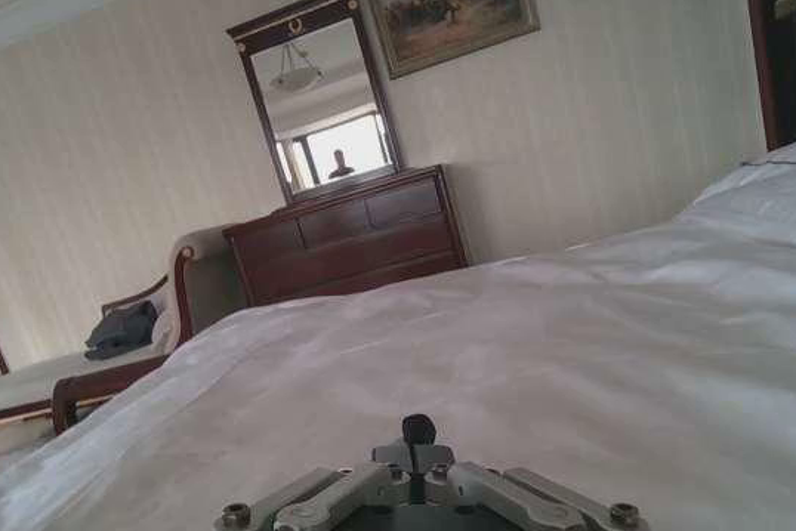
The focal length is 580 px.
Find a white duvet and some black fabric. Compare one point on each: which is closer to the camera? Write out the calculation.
White duvet: pixel (669, 369), depth: about 50.1 cm
Black fabric: pixel (123, 332), depth: about 310.8 cm
Depths: 50.1 < 310.8
Closer: white duvet
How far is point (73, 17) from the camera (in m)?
3.271
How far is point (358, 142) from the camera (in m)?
3.165
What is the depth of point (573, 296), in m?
0.803
